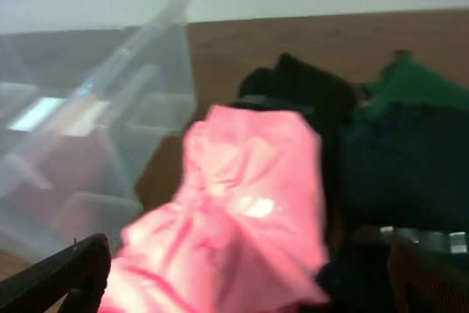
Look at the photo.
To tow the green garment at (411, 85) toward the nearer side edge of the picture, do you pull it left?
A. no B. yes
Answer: A
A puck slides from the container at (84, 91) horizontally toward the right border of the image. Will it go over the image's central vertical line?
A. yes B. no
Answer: A
